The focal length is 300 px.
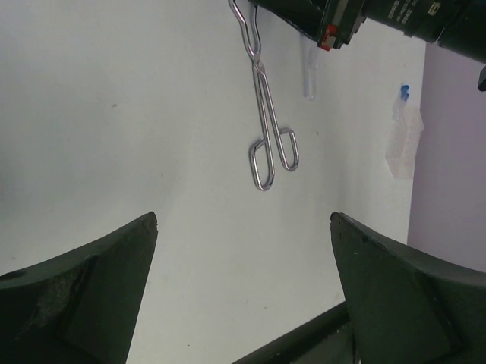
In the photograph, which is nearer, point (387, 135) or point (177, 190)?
point (177, 190)

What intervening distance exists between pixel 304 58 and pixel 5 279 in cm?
33.8

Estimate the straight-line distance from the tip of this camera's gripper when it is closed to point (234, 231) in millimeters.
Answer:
125

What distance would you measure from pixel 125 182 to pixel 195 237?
0.243 ft

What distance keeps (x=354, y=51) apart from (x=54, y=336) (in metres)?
0.481

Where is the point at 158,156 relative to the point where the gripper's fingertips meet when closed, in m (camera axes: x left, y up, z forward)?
(0.059, 0.037, 0.058)

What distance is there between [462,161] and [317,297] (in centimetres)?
61.8

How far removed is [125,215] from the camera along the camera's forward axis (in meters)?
0.193

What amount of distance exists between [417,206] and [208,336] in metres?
0.759

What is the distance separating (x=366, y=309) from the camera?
0.341 ft

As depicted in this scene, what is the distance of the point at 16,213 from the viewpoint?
149 millimetres

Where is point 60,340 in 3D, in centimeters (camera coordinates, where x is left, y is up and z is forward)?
(4.6, -3.9, 7.3)

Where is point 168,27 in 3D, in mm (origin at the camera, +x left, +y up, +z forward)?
(54, 109, 205)

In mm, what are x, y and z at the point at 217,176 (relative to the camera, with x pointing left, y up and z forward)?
(24, 7, 251)

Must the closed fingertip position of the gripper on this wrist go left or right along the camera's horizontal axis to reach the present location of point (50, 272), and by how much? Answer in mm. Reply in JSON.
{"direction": "left", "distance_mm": 50}

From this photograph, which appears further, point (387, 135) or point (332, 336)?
point (387, 135)

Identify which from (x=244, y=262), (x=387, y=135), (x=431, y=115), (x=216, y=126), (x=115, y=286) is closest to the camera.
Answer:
(x=115, y=286)

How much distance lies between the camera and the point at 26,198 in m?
0.151

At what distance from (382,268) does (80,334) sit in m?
0.090

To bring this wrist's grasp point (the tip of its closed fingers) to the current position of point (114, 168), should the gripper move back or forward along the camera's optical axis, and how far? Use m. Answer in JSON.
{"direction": "forward", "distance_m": 0.035}

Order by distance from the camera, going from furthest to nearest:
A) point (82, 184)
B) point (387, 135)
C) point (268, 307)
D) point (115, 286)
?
point (387, 135) > point (268, 307) > point (82, 184) > point (115, 286)

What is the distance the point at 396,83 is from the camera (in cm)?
60.1

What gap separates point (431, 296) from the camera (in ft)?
0.221

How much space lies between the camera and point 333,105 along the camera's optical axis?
1.305ft

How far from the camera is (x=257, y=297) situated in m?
0.304

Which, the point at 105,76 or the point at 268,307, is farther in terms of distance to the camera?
the point at 268,307

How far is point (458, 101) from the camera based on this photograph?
2.527 ft
